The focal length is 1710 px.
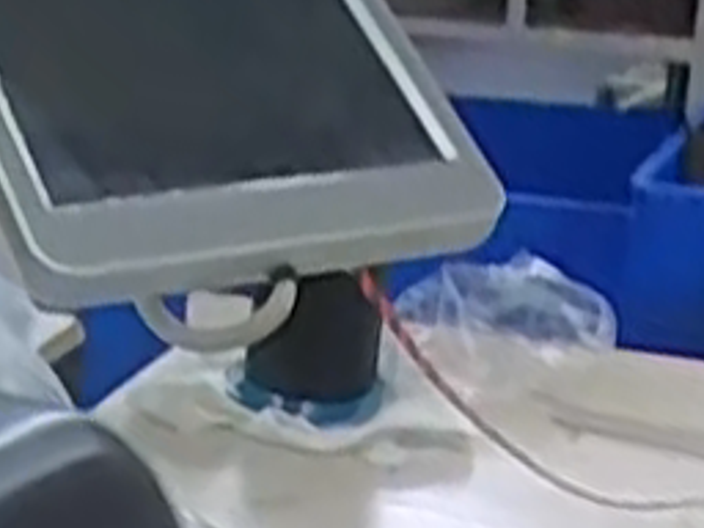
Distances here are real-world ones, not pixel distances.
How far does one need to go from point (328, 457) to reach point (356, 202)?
22.0cm

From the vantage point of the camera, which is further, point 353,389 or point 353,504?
point 353,389

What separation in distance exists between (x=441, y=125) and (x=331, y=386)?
23.4 centimetres

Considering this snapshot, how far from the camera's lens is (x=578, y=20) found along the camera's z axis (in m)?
2.592

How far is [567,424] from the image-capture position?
718 mm

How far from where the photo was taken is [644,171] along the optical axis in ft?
6.882

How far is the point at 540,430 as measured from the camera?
2.369 ft

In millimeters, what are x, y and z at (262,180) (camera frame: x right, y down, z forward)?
(-24, -23, 464)

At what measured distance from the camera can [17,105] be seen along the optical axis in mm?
457

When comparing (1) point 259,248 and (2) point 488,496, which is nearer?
(1) point 259,248

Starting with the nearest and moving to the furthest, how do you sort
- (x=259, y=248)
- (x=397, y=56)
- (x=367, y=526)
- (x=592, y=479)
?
(x=259, y=248), (x=397, y=56), (x=367, y=526), (x=592, y=479)

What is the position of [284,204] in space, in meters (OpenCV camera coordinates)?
(-0.018, -0.016, 0.465)

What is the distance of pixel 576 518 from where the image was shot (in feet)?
2.003

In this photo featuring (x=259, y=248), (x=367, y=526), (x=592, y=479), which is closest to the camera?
(x=259, y=248)

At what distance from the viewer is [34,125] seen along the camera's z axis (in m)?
0.456

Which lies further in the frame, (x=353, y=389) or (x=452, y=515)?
(x=353, y=389)

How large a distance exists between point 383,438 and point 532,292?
10.1cm

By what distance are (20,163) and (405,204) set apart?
10.9cm

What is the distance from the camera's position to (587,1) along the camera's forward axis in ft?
8.405

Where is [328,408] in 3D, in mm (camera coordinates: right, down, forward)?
(-10, 59, 699)

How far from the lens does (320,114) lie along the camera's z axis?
1.609 feet

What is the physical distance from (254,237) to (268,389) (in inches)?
9.49

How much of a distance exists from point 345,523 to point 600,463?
0.130 metres
